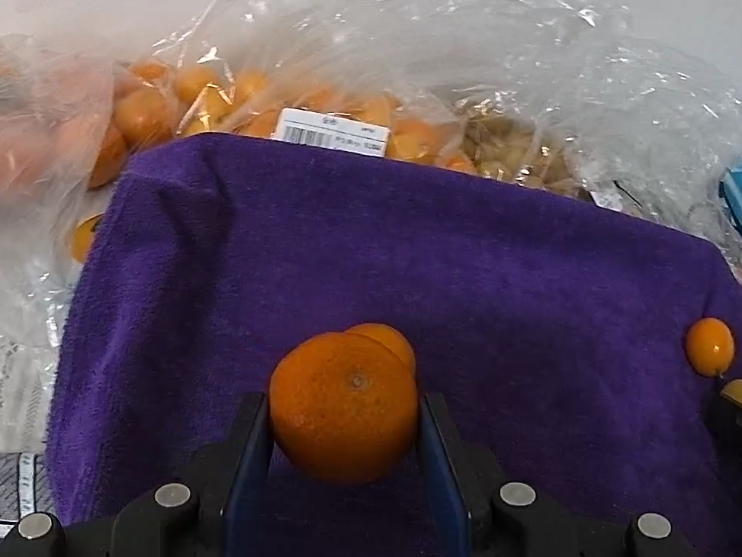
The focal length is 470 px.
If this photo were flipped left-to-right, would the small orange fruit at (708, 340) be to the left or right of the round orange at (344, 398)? left
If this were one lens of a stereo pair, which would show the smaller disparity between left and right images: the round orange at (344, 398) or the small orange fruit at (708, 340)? the small orange fruit
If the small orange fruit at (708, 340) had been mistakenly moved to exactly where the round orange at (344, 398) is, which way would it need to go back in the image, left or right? right
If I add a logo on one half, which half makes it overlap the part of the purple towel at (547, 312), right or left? right
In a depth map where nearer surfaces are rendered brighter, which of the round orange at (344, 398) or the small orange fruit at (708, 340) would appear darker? the small orange fruit
